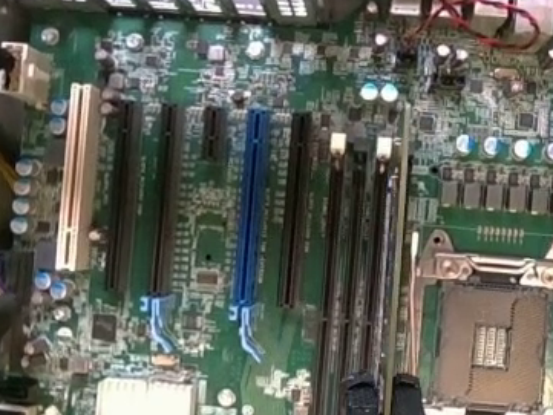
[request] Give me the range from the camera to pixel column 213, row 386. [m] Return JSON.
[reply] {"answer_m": 0.285}
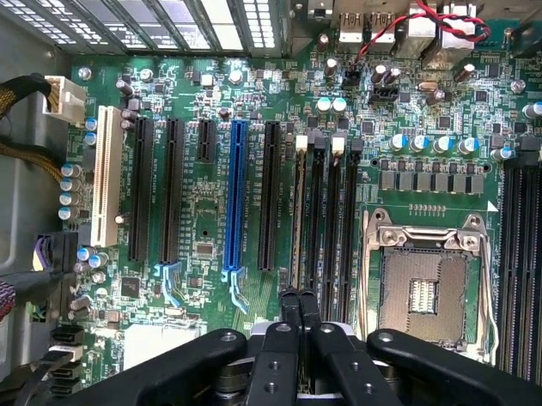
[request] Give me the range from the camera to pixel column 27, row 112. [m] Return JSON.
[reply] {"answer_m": 0.197}
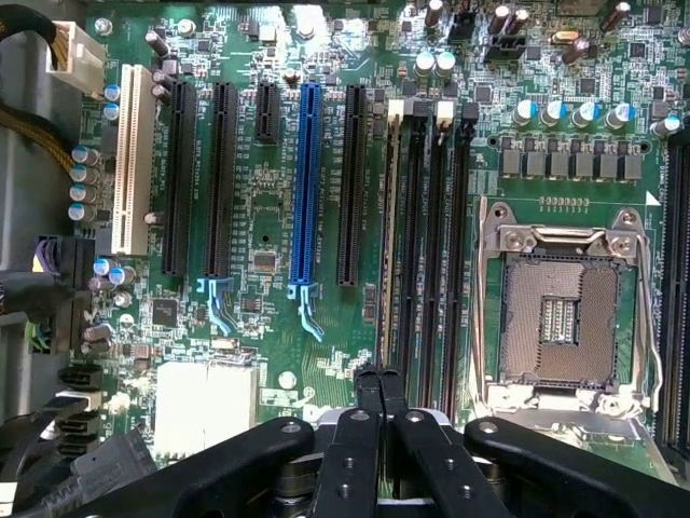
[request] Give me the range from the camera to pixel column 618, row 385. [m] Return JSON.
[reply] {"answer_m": 0.183}
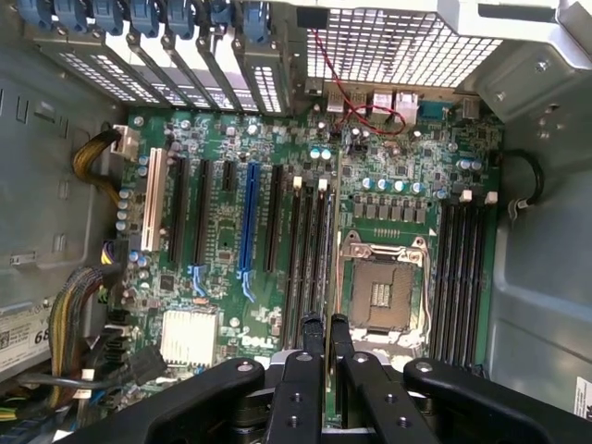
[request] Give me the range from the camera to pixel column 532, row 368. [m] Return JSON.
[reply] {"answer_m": 0.241}
